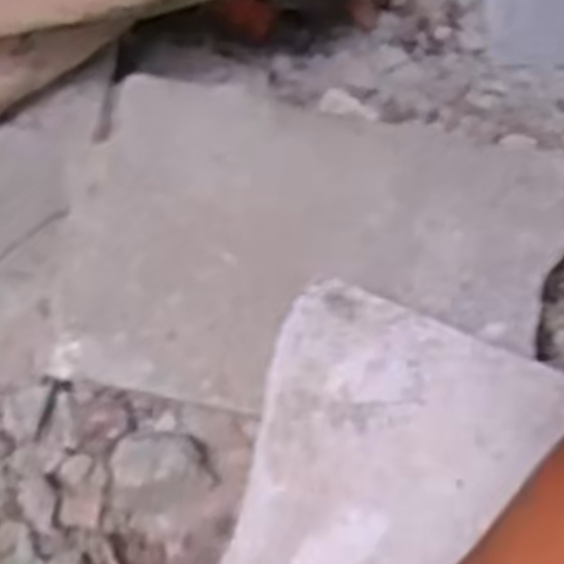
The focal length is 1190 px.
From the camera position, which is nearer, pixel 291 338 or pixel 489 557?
pixel 489 557

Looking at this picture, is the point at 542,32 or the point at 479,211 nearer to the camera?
the point at 479,211

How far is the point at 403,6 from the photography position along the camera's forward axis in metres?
1.021

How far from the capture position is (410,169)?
0.751 metres

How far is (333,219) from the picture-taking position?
0.754m

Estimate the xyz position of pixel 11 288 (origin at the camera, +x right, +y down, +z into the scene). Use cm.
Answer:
(-18.9, 0.3, 86.5)

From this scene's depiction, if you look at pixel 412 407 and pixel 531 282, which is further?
pixel 531 282

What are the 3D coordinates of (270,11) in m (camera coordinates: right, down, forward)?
(-0.010, -0.232, 1.017)

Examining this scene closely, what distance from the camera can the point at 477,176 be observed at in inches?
29.42

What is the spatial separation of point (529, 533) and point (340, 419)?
0.746 feet

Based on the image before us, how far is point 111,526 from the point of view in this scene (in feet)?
2.629

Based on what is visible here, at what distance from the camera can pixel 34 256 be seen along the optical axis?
2.844 feet

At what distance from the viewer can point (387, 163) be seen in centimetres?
75.4

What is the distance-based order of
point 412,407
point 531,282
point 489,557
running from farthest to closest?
1. point 531,282
2. point 412,407
3. point 489,557

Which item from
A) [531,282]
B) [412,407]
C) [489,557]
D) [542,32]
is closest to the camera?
[489,557]

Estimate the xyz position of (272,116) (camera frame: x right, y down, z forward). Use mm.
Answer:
(-6, -107, 771)

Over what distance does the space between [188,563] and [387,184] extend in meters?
0.274

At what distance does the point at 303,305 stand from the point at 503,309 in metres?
0.154

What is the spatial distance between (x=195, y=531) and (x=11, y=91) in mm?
361

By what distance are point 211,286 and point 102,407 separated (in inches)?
5.17

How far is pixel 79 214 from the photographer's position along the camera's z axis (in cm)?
77.3

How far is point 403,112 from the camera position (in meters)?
0.930

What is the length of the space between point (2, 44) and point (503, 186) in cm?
37.4
